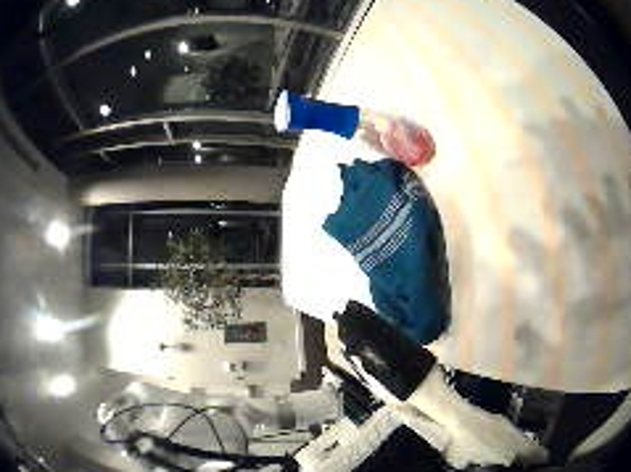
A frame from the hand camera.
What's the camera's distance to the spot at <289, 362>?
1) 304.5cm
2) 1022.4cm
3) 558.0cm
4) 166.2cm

1) 304.5cm

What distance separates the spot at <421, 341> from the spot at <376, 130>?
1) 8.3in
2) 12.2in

2) 12.2in

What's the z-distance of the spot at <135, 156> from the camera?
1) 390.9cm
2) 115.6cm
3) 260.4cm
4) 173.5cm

3) 260.4cm

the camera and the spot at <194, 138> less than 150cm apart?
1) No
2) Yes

1) No

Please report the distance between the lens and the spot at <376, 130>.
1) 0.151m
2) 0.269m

2) 0.269m

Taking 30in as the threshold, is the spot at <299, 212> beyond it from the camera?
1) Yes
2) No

1) Yes

